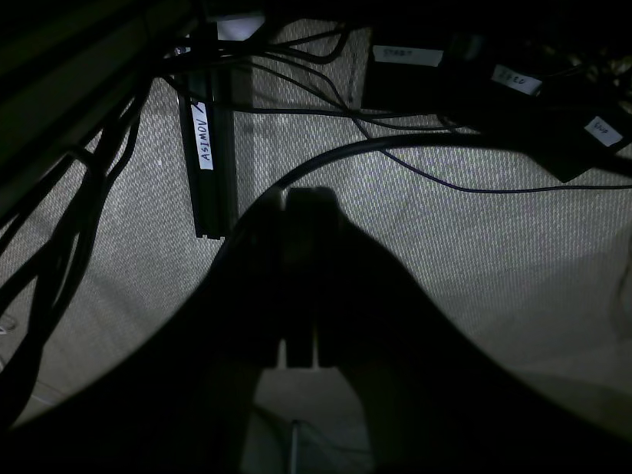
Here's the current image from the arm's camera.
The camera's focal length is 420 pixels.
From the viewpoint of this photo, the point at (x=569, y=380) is 105 cm away.
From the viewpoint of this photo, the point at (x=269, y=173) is 74 cm away.
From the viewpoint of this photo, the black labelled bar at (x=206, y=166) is 69 cm away.
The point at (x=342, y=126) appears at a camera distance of 68 cm.
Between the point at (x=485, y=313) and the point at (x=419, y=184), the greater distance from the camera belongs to the point at (x=485, y=313).
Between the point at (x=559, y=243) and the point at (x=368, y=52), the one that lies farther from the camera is the point at (x=559, y=243).
